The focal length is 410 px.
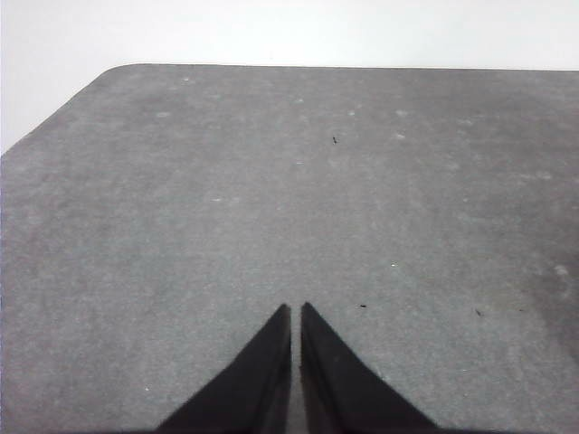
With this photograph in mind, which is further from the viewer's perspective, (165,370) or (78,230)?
(78,230)

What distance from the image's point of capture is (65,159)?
417 mm

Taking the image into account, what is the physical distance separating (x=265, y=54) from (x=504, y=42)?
38.9 cm

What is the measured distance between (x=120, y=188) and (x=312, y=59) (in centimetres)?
42.8

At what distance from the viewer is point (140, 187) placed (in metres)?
0.377

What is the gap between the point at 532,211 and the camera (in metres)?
0.355

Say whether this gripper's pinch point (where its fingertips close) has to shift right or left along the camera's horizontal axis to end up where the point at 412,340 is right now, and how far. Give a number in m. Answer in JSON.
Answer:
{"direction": "right", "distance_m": 0.068}

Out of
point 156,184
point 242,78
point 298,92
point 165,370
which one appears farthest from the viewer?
point 242,78

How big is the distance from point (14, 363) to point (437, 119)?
48.4 centimetres

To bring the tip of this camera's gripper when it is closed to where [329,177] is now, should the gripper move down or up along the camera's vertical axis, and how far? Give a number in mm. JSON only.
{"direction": "up", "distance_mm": 68}

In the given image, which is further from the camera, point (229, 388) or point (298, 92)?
point (298, 92)

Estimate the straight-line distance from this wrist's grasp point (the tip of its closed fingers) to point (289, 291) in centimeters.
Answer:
15.3

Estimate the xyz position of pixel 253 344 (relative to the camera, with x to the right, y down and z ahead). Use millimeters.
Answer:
(-10, 30, 96)

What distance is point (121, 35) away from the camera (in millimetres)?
650

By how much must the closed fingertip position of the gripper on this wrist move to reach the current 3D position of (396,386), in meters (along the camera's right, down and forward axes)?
(0.052, 0.061, 0.097)

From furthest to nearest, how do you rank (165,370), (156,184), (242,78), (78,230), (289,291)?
1. (242,78)
2. (156,184)
3. (78,230)
4. (289,291)
5. (165,370)

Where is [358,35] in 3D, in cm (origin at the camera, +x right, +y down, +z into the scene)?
(10.0, -29.1, 66.0)

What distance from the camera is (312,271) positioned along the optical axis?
0.952 ft

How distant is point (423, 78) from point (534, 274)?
44.1cm

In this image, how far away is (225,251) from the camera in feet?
1.003

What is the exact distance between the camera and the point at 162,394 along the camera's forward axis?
215 mm

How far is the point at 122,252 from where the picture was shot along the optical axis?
0.997 ft

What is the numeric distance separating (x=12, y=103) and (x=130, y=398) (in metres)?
0.690

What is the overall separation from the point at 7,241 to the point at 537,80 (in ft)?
2.373

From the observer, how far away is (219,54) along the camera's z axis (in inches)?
26.43

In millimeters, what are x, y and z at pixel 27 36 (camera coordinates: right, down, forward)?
(-420, -283, 641)

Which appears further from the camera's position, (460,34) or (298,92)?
(460,34)
